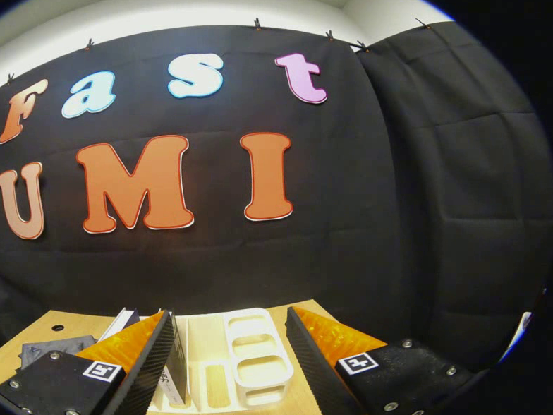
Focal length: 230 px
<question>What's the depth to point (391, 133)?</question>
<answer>82.3 centimeters</answer>
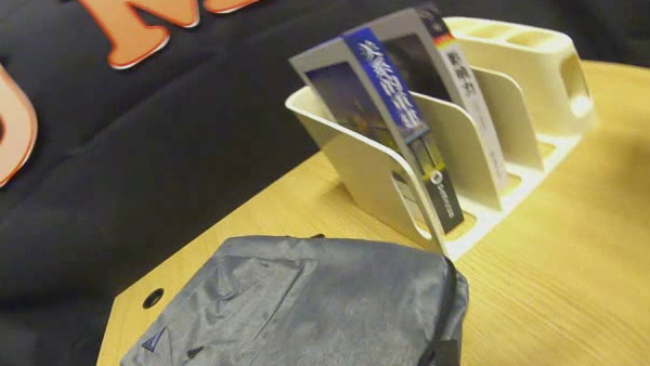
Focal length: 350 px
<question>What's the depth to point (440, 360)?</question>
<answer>20.7 centimeters</answer>
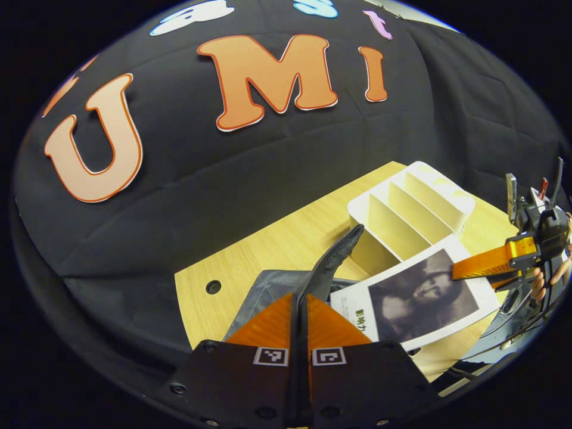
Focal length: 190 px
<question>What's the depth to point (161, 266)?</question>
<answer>54.6 centimeters</answer>
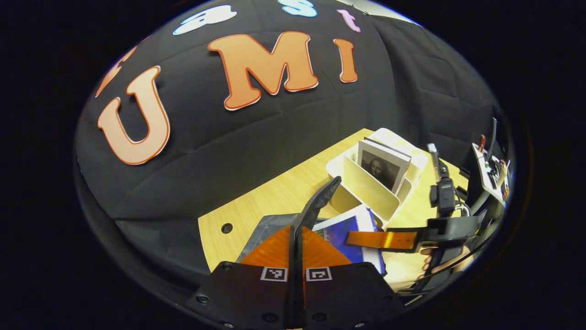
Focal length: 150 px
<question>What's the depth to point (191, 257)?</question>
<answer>47.8 centimeters</answer>
